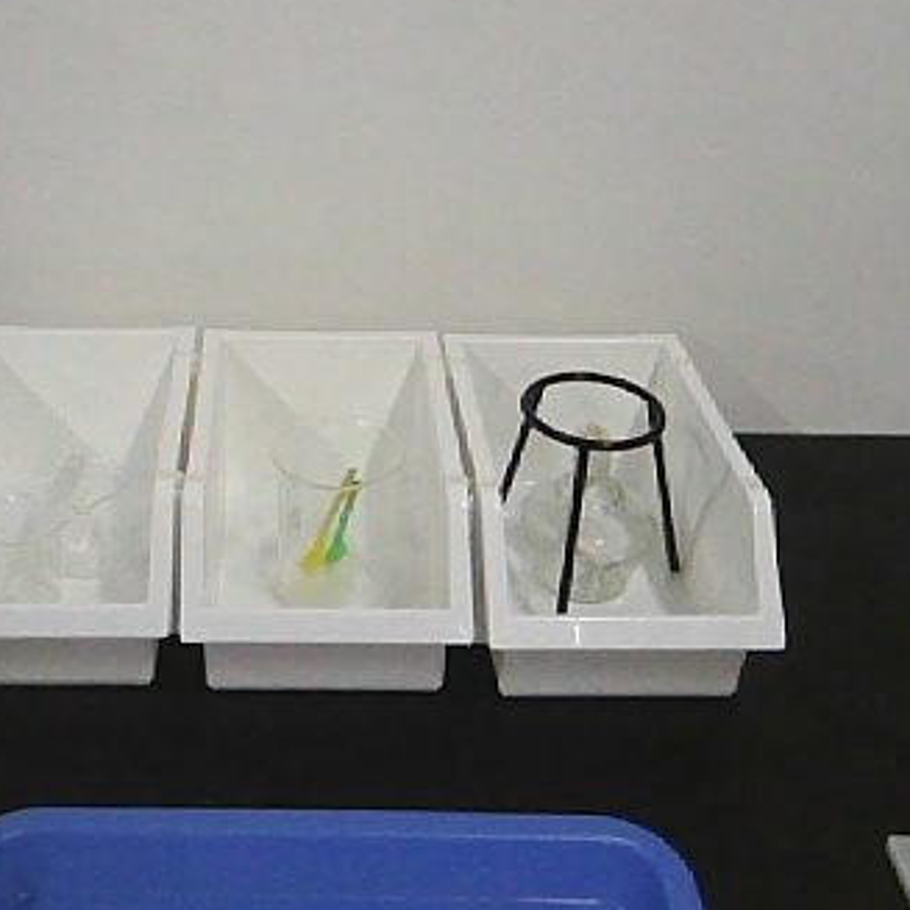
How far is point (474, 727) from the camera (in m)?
0.738
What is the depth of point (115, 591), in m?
0.832
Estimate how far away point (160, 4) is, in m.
0.875
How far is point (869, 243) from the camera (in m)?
0.946
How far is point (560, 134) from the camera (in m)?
0.902
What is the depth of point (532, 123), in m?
0.902
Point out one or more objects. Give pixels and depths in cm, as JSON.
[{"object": "small glassware in left bin", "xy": [48, 544], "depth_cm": 82.8}, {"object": "yellow plastic spatula", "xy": [315, 555], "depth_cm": 83.3}, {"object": "green plastic spatula", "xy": [340, 544], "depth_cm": 83.7}, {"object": "black metal tripod stand", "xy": [530, 424], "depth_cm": 90.2}, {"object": "glass flask in bin", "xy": [605, 566], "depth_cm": 83.1}, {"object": "glass beaker in middle bin", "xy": [332, 541], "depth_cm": 81.9}]
